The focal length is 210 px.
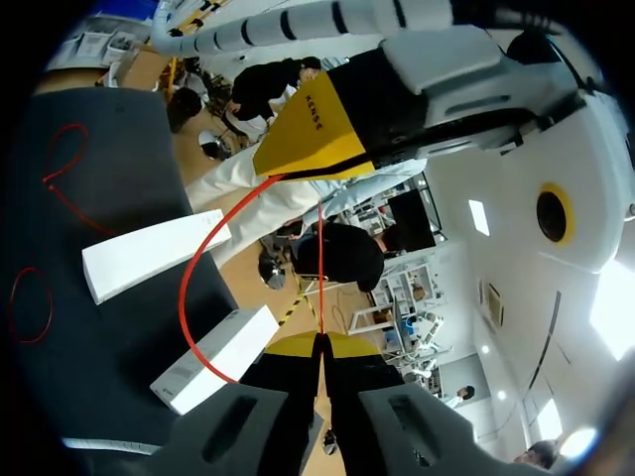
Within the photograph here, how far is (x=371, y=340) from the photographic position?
375.1cm

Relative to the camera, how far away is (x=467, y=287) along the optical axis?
13.261 feet

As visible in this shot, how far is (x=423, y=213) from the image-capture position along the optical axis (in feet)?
6.202

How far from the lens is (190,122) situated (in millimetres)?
1389

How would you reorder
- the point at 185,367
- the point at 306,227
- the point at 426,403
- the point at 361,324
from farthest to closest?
the point at 361,324
the point at 306,227
the point at 185,367
the point at 426,403

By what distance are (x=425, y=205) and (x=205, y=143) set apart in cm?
566.0

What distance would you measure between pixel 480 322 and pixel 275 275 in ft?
15.130

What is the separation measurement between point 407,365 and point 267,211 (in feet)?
8.497

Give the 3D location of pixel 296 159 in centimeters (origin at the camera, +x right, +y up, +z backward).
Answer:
(-0.9, 2.8, -6.6)

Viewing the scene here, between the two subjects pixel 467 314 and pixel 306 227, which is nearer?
pixel 306 227

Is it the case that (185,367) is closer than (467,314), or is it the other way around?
(185,367)

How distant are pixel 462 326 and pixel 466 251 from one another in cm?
201.5

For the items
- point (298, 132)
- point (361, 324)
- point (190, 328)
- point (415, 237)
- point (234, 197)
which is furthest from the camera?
point (361, 324)

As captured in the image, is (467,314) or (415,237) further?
(467,314)

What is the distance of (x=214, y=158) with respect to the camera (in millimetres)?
1608

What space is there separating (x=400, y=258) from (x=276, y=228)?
434.3cm

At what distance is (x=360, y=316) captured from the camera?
3.550 m

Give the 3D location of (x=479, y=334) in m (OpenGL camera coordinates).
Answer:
(3.784, -2.228, -3.636)

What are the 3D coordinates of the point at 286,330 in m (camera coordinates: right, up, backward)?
(-0.331, -0.789, -1.736)

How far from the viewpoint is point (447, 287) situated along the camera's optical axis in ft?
13.778

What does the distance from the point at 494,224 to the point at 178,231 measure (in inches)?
137.13

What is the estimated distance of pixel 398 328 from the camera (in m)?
2.573

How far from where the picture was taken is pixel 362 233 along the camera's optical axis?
4.541 feet
